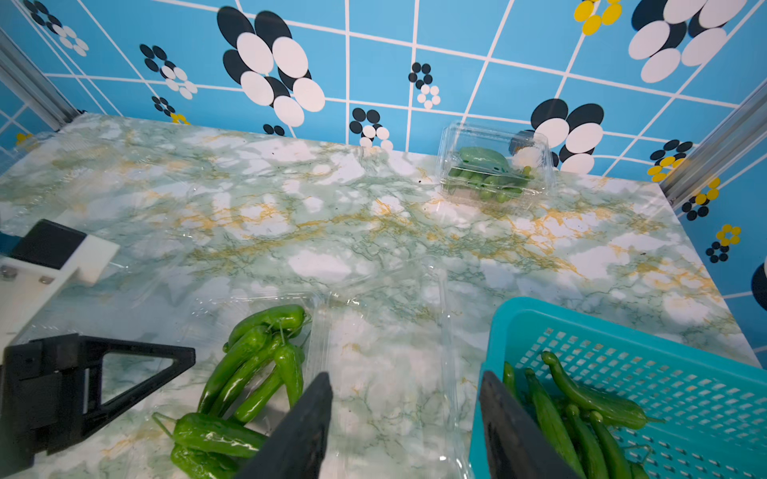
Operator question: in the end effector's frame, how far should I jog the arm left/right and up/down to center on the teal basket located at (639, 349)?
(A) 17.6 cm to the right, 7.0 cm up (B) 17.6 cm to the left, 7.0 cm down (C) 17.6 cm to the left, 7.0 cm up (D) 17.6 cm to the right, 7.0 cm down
D
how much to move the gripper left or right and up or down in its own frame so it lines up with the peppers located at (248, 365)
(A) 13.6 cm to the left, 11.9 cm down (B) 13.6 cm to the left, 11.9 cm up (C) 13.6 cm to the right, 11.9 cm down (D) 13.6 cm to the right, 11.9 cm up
A
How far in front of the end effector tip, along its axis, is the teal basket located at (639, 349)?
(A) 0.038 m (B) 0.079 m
B
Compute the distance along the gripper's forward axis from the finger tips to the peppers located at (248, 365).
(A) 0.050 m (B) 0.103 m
B
